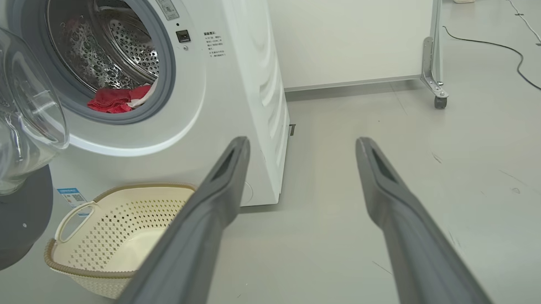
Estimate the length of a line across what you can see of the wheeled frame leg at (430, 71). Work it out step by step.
True size ≈ 25.5 cm
Opposite edges: (423, 44), (440, 108)
Size in the image = sqrt((440 - 423)^2 + (108 - 44)^2) = 66 px
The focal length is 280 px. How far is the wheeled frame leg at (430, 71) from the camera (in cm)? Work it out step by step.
Depth = focal length * true size / size in the image = 280 * 25.5 / 66 = 108.2 cm
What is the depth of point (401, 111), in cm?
104.4
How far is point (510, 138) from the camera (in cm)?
82.2
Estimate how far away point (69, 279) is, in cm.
61.8
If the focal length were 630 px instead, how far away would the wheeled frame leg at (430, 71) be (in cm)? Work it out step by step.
Depth = focal length * true size / size in the image = 630 * 25.5 / 66 = 243.4 cm
